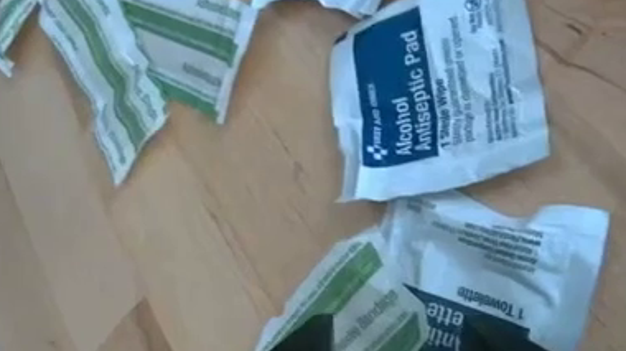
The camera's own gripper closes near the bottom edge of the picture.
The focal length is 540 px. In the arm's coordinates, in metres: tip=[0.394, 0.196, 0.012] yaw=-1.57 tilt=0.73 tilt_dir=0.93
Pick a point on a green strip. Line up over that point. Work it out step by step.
Green strip: at (353, 325)
Where the gripper would land: (440, 326)
Gap right in the image ≈ -0.024 m
Gap up in the image ≈ -0.001 m
Image right, in the arm's axes = (cos(yaw), sin(yaw)) = (cos(-1.57), sin(-1.57)) = (0.001, -1.000)
Image up, in the arm's axes = (-sin(yaw), cos(yaw)) = (1.000, 0.001)
Move = gap right × image right + gap up × image up = -0.024 × (0.001, -1.000) + (-0.001) × (1.000, 0.001) = (-0.001, 0.024) m
Target = tip + move = (0.394, 0.196) + (-0.001, 0.024) = (0.393, 0.220) m
Length of the move = √((-0.001)² + 0.024²) = 0.024 m
Lined up to begin with (within 0.02 m)? 0.024 ≥ 0.02, so no
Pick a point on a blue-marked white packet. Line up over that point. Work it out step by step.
Blue-marked white packet: at (443, 79)
Where the gripper would land: (440, 326)
Gap right in the image ≈ 0.002 m
Gap up in the image ≈ 0.056 m
Image right, in the arm's axes = (cos(yaw), sin(yaw)) = (cos(-1.57), sin(-1.57)) = (0.001, -1.000)
Image up, in the arm's axes = (-sin(yaw), cos(yaw)) = (1.000, 0.001)
Move = gap right × image right + gap up × image up = 0.002 × (0.001, -1.000) + 0.056 × (1.000, 0.001) = (0.056, -0.002) m
Target = tip + move = (0.394, 0.196) + (0.056, -0.002) = (0.450, 0.194) m
Length of the move = √(0.056² + (-0.002)²) = 0.056 m
Lined up to begin with (within 0.02 m)? 0.056 ≥ 0.02, so no
